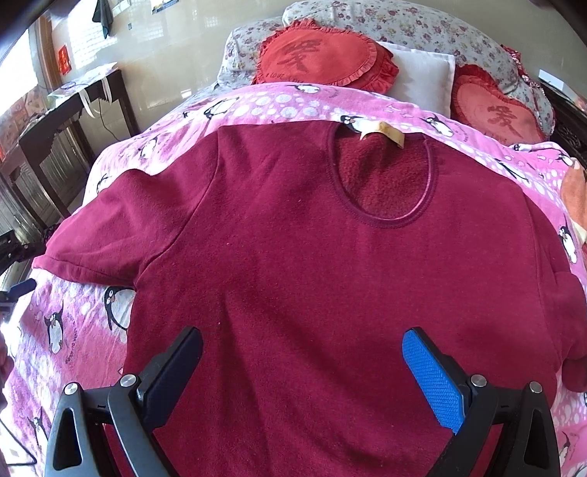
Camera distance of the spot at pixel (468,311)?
About 0.126 meters.
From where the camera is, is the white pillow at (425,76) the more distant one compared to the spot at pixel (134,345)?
Yes.
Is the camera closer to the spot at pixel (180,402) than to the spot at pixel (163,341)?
Yes.
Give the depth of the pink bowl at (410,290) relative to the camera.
Not in view.
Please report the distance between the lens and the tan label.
About 0.196 meters.
